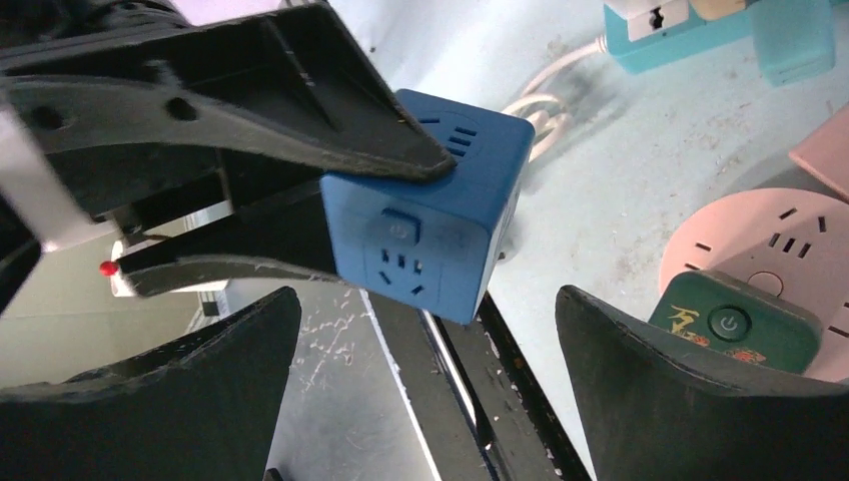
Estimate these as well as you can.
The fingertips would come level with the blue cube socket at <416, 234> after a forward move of 0.7 centimetres.
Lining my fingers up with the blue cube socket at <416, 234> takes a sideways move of 0.3 centimetres to the left.
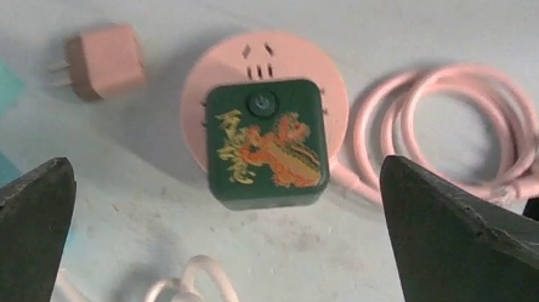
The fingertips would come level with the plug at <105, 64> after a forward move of 14.9 centimetres.
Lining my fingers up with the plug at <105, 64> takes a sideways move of 8.0 centimetres to the left.
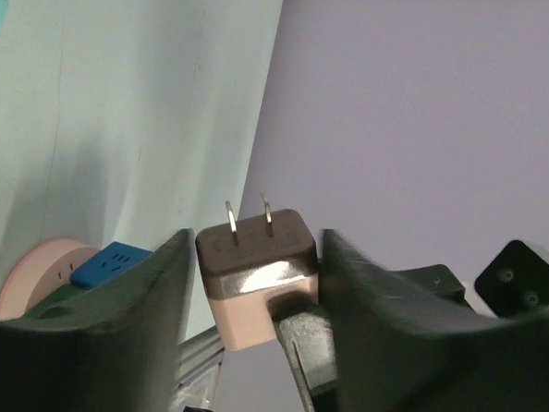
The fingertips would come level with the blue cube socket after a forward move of 10.0 centimetres.
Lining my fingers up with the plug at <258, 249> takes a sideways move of 0.1 centimetres to the right.
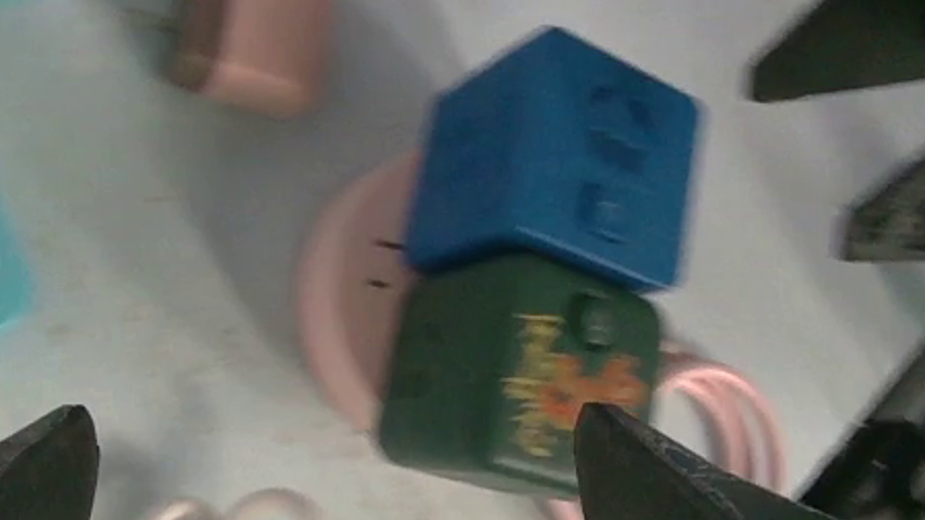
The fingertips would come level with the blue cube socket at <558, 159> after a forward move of 9.6 centimetres.
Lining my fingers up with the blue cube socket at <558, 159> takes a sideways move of 5.7 centimetres to the right.
